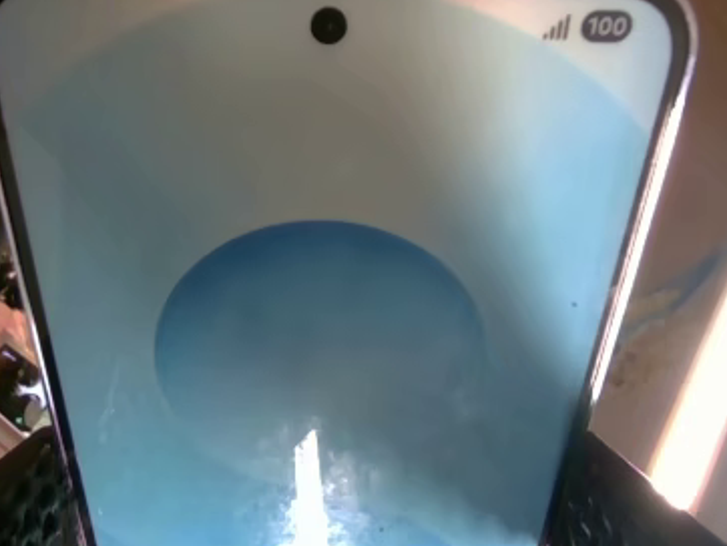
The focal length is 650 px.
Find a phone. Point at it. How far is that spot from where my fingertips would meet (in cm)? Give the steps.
Where the fingertips would meet: pixel (306, 463), depth ≈ 9.5 cm
Phone: pixel (332, 153), depth ≈ 6.9 cm
Ahead = object depth - fingertip depth = 6.9 - 9.5 = -2.6 cm
Right of the fingertips ≈ 0.3 cm
Down from the fingertips ≈ -4.2 cm
Distance = √(ahead² + right² + down²) = √((-2.6)² + 0.3² + (-4.2)²) = 4.9 cm
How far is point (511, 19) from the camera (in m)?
0.062
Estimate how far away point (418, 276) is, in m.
0.075
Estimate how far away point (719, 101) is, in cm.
82.6
